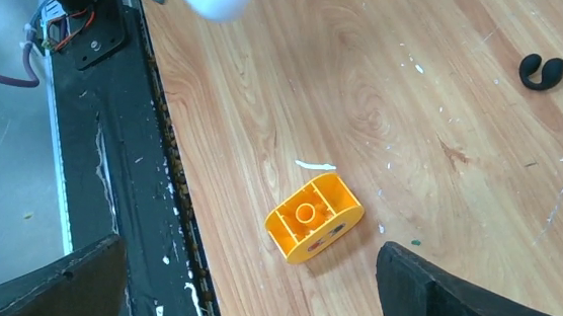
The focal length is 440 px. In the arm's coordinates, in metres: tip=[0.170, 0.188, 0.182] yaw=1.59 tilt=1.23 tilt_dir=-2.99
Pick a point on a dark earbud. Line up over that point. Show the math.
Dark earbud: pixel (554, 68)
Where the gripper would land: (349, 295)
Offset right in the picture: about 0.145 m
Offset up in the picture: about 0.134 m
Picture right, in the arm's axes = (cos(yaw), sin(yaw)) = (cos(1.59), sin(1.59)) = (-0.019, 1.000)
Picture up, in the arm's axes = (-sin(yaw), cos(yaw)) = (-1.000, -0.019)
Move = offset right * picture right + offset up * picture up = 0.145 * (-0.019, 1.000) + 0.134 * (-1.000, -0.019) = (-0.137, 0.142) m
Goal = tip + move = (0.170, 0.188) + (-0.137, 0.142) = (0.033, 0.330) m
Distance to move = sqrt((-0.137)^2 + 0.142^2) = 0.197 m
Lined up already (within 0.02 m)? 0.197 >= 0.02, so no
